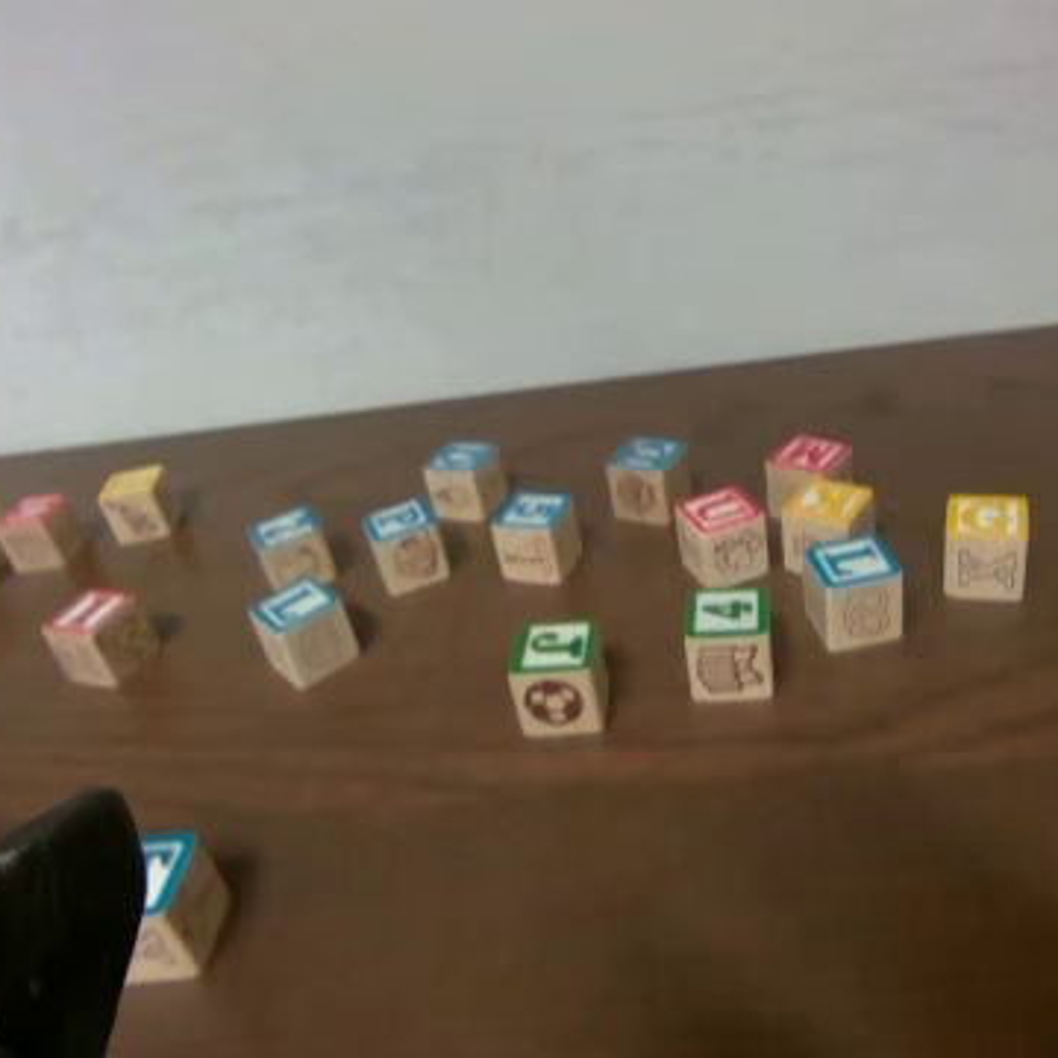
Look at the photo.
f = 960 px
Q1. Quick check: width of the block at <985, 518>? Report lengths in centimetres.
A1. My estimate is 2.9 cm.

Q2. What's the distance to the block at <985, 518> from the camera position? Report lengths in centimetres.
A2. The depth is 37.3 cm.

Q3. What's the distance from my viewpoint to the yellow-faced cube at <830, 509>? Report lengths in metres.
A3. Around 0.395 m.

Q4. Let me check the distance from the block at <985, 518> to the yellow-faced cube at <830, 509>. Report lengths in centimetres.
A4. 6.1 cm or so.

